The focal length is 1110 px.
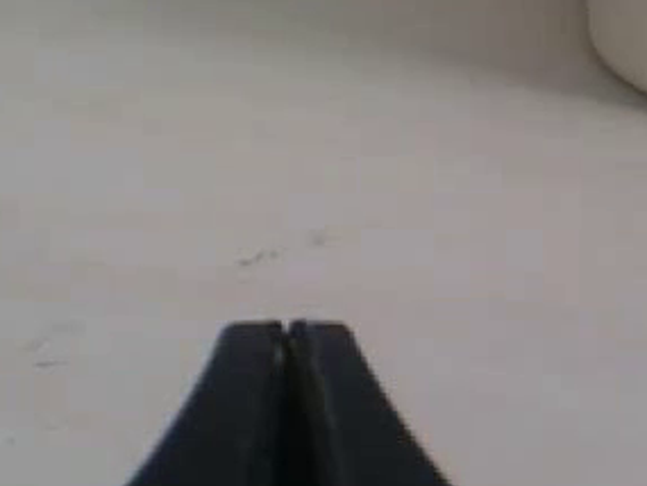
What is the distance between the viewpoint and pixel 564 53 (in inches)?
20.04

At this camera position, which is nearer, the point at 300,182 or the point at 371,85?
the point at 300,182

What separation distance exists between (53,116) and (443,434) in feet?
0.653

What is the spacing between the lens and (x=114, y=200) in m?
0.401

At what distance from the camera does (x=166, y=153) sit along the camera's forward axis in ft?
1.390

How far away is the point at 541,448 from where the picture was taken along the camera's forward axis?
0.340m

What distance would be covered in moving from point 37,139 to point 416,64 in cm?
17.0

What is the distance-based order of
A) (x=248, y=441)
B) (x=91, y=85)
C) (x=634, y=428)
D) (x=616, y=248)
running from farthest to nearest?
(x=91, y=85), (x=616, y=248), (x=634, y=428), (x=248, y=441)

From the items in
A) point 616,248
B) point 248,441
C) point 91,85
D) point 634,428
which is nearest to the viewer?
point 248,441

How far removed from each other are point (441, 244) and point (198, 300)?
0.091 m

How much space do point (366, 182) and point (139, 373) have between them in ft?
0.405

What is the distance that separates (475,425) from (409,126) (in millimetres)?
149

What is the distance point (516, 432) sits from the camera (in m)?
0.343

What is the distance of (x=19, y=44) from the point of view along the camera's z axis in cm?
46.8

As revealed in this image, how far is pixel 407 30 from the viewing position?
510mm

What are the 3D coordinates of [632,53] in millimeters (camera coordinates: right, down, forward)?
(133, -82, 481)

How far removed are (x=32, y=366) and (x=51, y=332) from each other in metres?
0.014

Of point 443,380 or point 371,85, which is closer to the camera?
point 443,380

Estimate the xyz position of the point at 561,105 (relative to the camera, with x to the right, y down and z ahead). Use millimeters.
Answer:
(102, -59, 477)

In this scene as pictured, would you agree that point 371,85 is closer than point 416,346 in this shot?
No

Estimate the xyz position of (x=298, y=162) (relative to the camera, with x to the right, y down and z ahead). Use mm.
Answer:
(-10, -31, 428)

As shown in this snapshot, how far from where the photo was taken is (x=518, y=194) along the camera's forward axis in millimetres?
428

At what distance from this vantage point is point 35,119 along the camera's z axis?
431 mm
